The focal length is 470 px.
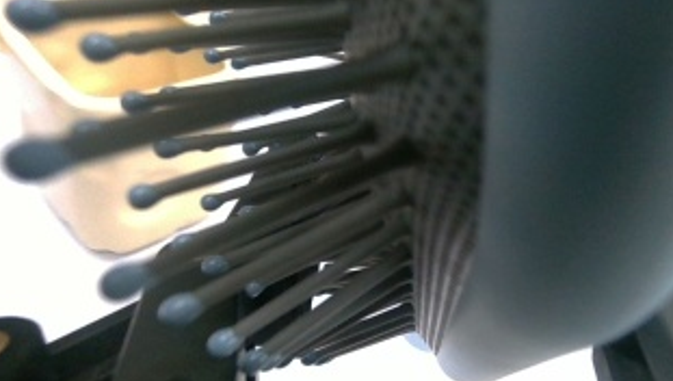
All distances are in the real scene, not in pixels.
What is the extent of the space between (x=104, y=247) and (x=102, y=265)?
0.01 m

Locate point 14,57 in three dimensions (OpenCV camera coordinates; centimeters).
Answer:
(-13.0, -5.4, 20.5)

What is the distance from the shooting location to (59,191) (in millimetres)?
244

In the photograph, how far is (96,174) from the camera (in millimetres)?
216

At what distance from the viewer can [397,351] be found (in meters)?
0.27

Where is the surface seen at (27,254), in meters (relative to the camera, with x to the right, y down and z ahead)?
(-0.158, 0.033, 0.256)

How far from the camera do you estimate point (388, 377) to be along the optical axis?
261 mm

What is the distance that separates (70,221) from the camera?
25.7cm

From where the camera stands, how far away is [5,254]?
253 millimetres

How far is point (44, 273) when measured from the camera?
251 millimetres

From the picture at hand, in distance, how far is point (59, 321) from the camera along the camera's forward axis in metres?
0.24

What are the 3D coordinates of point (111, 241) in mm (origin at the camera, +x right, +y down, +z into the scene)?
(-114, 26, 251)

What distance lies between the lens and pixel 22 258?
253mm
